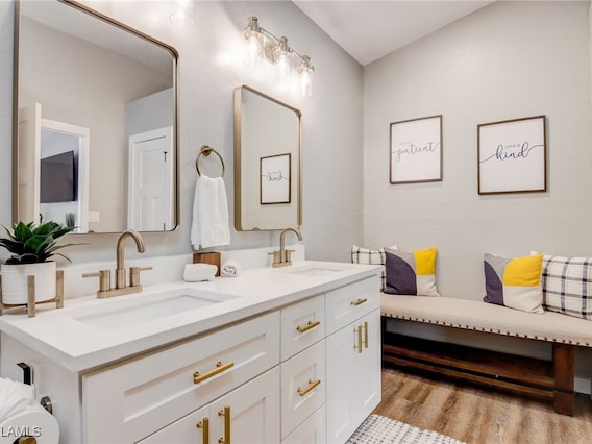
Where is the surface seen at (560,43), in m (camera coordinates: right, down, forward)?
(1.84, -1.24, 2.38)

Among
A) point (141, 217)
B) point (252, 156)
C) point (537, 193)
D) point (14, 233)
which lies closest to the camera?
point (14, 233)

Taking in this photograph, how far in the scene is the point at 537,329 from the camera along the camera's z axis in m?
2.02

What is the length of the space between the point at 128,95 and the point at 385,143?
2.27 metres

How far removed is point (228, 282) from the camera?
4.75 feet

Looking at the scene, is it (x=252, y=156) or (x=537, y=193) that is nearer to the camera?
(x=252, y=156)

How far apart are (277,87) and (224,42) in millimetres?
468

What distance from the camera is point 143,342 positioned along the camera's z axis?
764 millimetres

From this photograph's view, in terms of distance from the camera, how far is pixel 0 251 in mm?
1023

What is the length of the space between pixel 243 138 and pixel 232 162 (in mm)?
147

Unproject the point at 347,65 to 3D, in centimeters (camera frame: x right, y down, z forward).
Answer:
(44, -133, 293)

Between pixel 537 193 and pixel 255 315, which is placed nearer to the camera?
pixel 255 315

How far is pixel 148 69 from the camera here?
55.0 inches

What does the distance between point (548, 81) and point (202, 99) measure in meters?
2.39

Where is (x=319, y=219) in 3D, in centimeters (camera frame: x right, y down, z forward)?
(17, -2, 252)

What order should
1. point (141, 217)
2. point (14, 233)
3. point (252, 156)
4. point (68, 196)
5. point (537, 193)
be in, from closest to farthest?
point (14, 233), point (68, 196), point (141, 217), point (252, 156), point (537, 193)

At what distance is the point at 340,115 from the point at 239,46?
3.84ft

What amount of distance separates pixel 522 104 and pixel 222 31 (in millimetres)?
2158

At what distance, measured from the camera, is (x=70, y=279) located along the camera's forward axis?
3.77 feet

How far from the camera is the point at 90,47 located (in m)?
1.21

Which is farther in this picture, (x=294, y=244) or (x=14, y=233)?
(x=294, y=244)

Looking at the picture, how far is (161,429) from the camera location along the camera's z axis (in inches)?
32.0

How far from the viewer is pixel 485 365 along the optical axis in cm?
228
